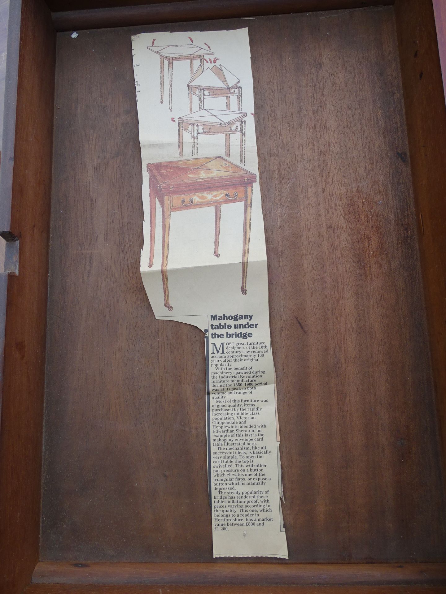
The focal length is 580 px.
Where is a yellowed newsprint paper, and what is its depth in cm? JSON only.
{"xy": [214, 264], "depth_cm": 40.2}
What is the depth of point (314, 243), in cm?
40.4
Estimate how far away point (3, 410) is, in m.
0.353
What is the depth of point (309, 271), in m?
0.402
